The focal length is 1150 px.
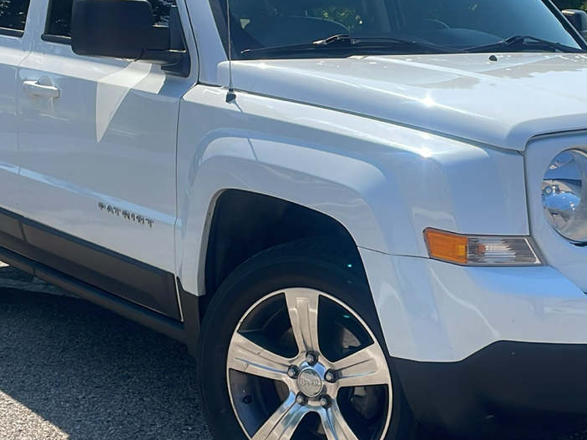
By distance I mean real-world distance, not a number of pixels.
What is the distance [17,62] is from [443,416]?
2.68 metres

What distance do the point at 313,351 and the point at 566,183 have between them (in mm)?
919

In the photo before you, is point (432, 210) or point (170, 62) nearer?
point (432, 210)

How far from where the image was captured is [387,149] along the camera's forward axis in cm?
305

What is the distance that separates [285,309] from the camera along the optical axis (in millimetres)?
3525

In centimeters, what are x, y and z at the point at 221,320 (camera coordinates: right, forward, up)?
(-22, 359, -31)

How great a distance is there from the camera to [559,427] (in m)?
3.00

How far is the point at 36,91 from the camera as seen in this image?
4656 mm

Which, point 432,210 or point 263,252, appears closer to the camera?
point 432,210

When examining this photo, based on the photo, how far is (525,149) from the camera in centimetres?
289

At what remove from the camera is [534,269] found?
2.89 m

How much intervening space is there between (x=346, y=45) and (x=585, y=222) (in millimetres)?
1340

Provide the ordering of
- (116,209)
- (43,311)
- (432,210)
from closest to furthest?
1. (432,210)
2. (116,209)
3. (43,311)

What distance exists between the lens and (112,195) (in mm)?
4239

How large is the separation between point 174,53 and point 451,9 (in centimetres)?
117

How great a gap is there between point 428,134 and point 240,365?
1.01m

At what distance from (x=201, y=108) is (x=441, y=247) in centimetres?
118

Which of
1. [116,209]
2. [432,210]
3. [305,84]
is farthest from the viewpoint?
[116,209]

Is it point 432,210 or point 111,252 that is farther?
point 111,252

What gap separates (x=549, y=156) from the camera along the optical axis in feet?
9.60

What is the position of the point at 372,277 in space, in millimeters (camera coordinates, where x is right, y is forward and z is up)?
(213, 3076, -154)

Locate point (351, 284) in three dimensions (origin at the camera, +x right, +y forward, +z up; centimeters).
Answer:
(16, 316, -18)

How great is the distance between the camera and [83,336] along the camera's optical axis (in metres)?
5.61
